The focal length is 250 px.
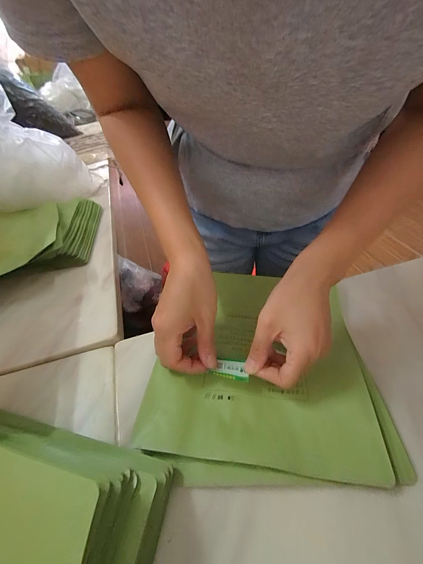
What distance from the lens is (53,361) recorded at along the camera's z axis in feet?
1.008

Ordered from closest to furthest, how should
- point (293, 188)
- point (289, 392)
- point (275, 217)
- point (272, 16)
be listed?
point (272, 16) → point (289, 392) → point (293, 188) → point (275, 217)

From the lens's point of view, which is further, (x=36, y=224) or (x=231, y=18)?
(x=36, y=224)

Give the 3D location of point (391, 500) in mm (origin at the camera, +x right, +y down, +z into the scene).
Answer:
(147, 178, 200)

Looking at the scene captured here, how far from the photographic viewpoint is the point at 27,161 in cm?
47.6

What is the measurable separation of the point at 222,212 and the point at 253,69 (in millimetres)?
217

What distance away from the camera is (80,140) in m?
1.065

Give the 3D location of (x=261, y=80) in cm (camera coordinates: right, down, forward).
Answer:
(3.5, -13.9, 17.0)

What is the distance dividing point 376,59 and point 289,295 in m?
0.176

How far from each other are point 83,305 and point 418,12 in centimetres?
42.1

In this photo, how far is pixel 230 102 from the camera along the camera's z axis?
0.195 m

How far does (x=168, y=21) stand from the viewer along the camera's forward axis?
5.98 inches

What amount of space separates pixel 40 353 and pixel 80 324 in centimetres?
5.7

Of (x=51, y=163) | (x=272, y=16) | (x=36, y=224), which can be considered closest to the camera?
(x=272, y=16)

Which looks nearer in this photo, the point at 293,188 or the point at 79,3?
the point at 79,3

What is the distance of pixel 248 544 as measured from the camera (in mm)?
190

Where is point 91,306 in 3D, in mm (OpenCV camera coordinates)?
(-176, 37, 362)

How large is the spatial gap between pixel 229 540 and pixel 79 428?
17.0cm

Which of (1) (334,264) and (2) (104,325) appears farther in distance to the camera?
(2) (104,325)

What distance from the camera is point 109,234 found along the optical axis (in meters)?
0.513

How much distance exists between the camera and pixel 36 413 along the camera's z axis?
0.873 feet

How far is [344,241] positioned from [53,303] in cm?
39.9

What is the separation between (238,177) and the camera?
32.4 centimetres
